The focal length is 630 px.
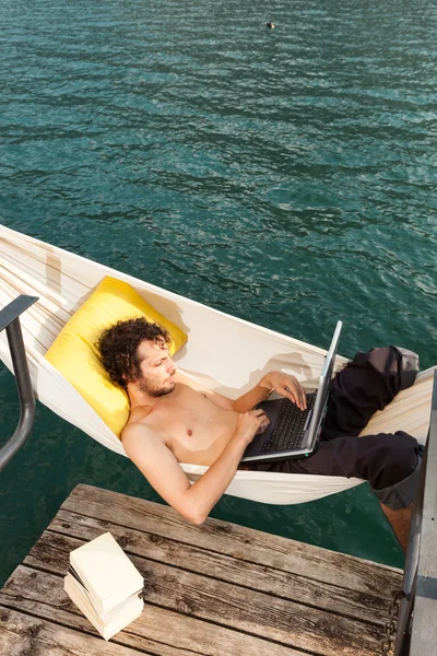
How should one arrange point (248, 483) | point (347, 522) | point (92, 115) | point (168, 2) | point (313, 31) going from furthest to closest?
point (168, 2) > point (313, 31) > point (92, 115) > point (347, 522) > point (248, 483)

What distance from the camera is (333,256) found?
5164mm

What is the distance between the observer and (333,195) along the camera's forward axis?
6.18 m

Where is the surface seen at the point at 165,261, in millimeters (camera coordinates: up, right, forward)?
(540, -433, 5125)

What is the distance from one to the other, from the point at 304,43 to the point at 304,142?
5631mm

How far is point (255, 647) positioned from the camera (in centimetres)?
209

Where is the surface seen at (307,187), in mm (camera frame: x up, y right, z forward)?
(1426, 904, 6367)

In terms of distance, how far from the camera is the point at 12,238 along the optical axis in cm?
336

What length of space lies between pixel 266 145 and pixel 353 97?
2.36 m

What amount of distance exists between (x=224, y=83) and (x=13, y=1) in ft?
30.2

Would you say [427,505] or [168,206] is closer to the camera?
[427,505]

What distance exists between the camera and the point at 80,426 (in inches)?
105

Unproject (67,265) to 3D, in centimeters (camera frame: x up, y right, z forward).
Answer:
(33, -80, 333)

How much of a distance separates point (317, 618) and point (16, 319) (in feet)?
4.80

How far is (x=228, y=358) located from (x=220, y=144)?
4.78 meters

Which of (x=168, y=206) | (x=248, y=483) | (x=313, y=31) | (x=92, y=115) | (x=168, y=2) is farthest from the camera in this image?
(x=168, y=2)

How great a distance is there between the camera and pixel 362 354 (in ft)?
9.05

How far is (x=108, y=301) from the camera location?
317 cm

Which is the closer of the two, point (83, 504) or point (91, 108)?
point (83, 504)

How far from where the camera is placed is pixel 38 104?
28.4 ft

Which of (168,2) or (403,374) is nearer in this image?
(403,374)

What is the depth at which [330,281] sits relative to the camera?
4.84m

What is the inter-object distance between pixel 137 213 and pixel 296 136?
280cm
